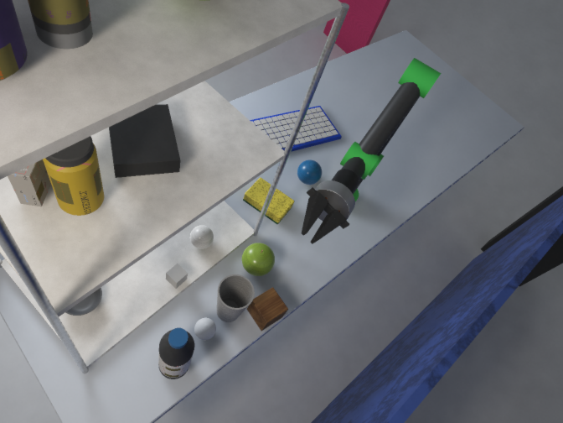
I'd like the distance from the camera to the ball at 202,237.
0.899 meters
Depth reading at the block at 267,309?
0.854 meters
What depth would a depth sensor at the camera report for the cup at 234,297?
0.887 meters
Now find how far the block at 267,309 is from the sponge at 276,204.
0.279 meters
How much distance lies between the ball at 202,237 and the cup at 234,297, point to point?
0.144 meters
